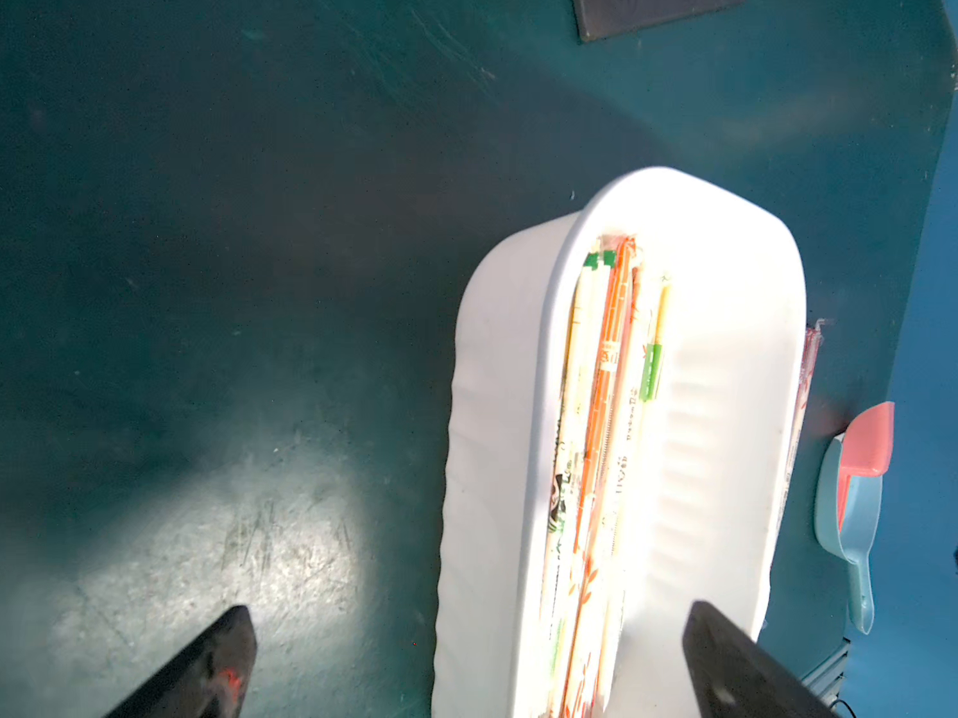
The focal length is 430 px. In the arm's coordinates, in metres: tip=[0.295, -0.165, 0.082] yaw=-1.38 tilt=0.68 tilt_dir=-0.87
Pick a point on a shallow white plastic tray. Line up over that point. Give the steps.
Shallow white plastic tray: pixel (711, 486)
Spot straight below the gripper: (360, 479)
Gap right in the image ~ 0.168 m
Gap up in the image ~ -0.034 m
Image right, in the arm's axes = (cos(yaw), sin(yaw)) = (cos(-1.38), sin(-1.38)) = (0.190, -0.982)
Image up, in the arm's axes = (-sin(yaw), cos(yaw)) = (0.982, 0.190)
Move = gap right * image right + gap up * image up = 0.168 * (0.190, -0.982) + (-0.034) * (0.982, 0.190) = (-0.001, -0.171) m
Goal = tip + move = (0.295, -0.165) + (-0.001, -0.171) = (0.294, -0.336) m
Length of the move = sqrt((-0.001)**2 + (-0.171)**2) = 0.171 m
Lined up before the move (within 0.02 m)? 0.171 >= 0.02, so no
